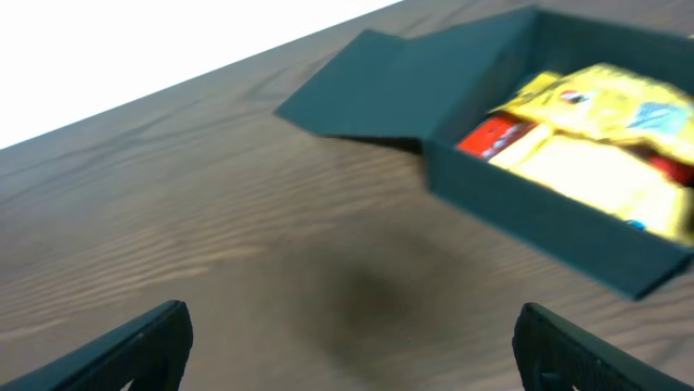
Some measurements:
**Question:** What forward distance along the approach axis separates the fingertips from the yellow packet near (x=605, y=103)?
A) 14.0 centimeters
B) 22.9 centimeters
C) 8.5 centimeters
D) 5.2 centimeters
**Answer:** B

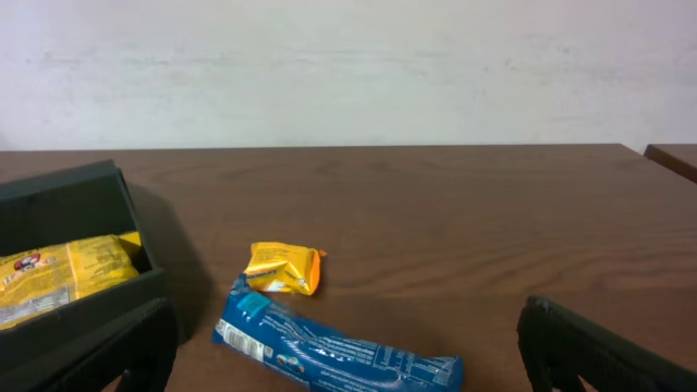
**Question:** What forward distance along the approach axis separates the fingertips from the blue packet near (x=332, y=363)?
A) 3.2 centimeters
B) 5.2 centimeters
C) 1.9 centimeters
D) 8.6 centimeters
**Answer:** D

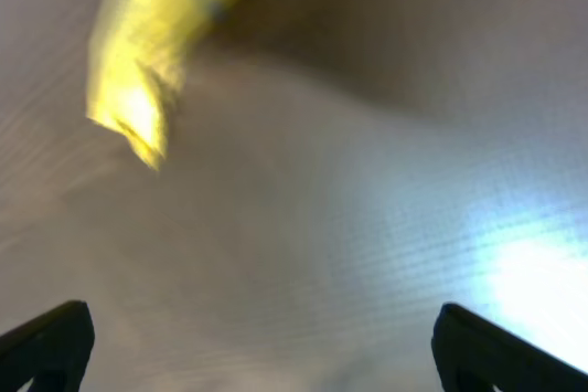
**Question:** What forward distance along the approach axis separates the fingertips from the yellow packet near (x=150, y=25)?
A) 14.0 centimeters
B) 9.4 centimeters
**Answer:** A

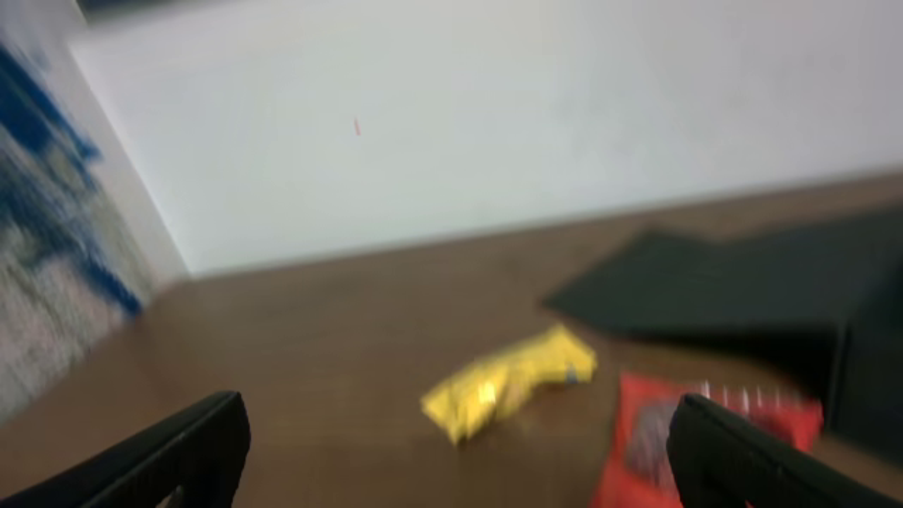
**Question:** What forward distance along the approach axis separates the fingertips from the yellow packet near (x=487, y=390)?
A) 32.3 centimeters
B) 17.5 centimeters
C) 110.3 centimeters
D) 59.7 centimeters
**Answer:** B

